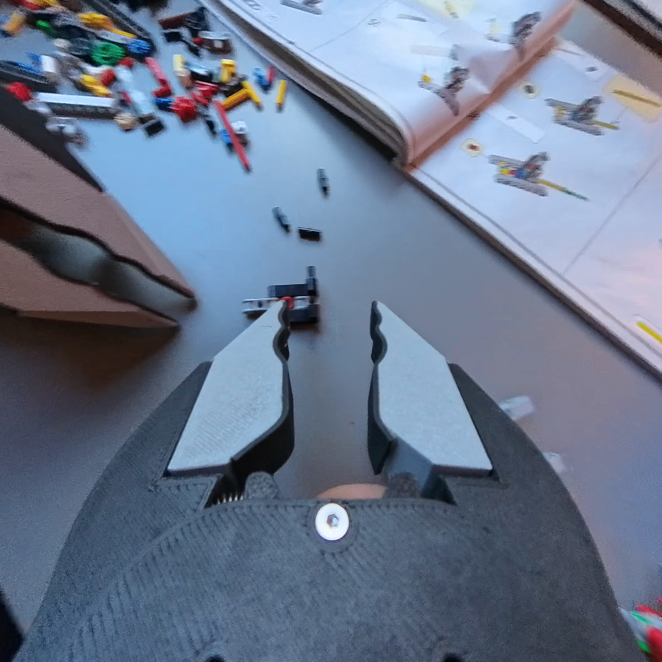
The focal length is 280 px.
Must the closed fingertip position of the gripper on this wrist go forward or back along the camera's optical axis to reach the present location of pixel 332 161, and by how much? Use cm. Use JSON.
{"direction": "forward", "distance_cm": 5.2}

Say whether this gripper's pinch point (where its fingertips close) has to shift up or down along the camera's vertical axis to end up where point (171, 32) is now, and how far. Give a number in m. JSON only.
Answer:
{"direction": "up", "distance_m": 0.225}

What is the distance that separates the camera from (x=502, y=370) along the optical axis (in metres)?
0.173

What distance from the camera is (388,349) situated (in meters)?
0.099

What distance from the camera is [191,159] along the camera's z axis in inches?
7.95

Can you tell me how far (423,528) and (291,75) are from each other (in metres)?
0.294

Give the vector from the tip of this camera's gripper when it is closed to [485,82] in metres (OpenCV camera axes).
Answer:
(0.113, -0.167, 0.049)

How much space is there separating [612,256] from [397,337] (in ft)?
0.629

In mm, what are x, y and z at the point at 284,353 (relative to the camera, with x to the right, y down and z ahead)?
(-20, 10, 123)

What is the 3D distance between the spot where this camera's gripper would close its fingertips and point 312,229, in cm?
6.9

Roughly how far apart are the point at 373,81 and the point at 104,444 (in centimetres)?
28.7

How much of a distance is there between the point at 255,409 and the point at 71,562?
0.041m

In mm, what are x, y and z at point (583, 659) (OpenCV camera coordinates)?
(33, 43, 37)

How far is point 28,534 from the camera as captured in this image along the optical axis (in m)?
0.145

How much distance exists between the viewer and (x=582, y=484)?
15.9 cm

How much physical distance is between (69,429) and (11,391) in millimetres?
43

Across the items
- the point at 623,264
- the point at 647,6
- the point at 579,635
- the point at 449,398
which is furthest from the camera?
the point at 647,6

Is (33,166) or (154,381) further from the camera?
(154,381)

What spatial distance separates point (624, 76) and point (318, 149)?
0.255 m

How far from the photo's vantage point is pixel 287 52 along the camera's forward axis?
0.214m

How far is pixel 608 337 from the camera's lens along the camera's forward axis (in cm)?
17.9

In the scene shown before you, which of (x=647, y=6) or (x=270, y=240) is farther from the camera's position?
(x=647, y=6)

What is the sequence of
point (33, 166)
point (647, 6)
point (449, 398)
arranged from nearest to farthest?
1. point (449, 398)
2. point (33, 166)
3. point (647, 6)

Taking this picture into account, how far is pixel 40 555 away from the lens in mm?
143

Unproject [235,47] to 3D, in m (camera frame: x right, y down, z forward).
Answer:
(-0.078, -0.232, 0.227)

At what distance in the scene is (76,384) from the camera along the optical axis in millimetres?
163

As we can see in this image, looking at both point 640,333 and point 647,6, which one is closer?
point 640,333
